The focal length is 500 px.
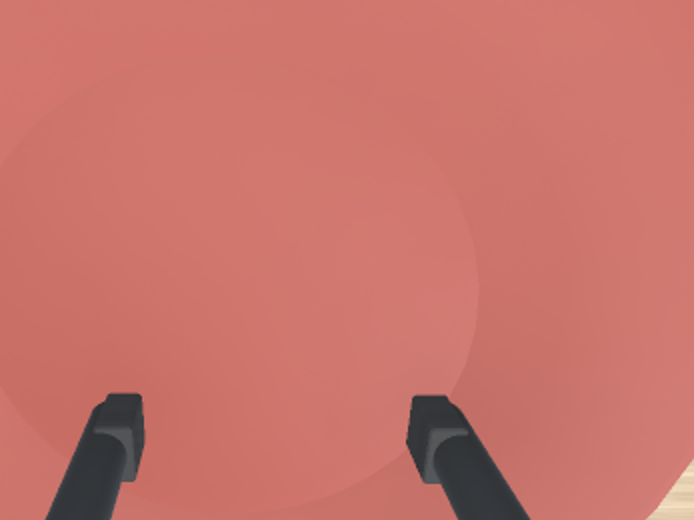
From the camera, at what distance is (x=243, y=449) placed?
15.5 cm

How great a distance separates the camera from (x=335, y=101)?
0.12 m

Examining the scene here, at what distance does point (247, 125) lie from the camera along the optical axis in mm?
119

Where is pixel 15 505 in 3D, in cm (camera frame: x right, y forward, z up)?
(-10.5, 14.3, -7.8)

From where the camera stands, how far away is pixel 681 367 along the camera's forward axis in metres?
0.14

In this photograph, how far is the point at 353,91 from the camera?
12.1 centimetres

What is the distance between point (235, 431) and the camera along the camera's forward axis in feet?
0.50

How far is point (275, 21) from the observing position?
10.9 centimetres

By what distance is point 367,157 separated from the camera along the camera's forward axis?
0.13 meters
